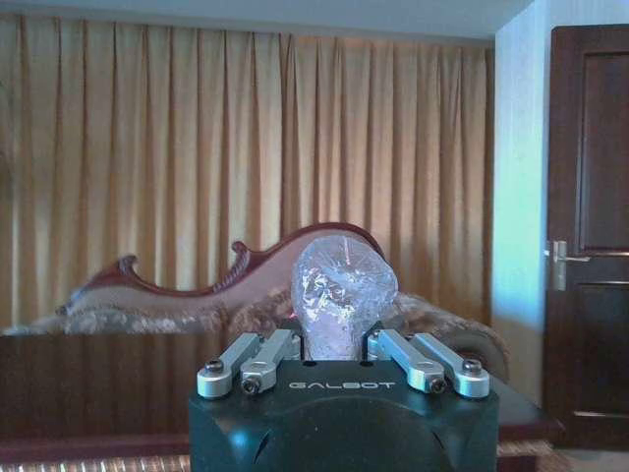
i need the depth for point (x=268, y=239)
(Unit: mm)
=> 2532
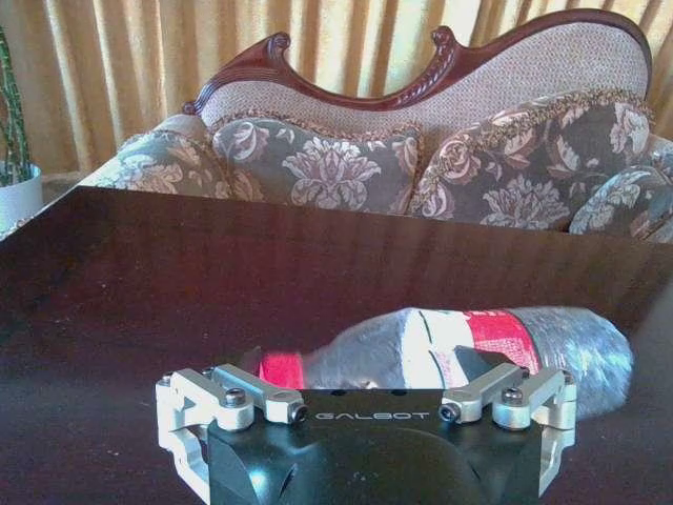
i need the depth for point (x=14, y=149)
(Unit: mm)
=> 1481
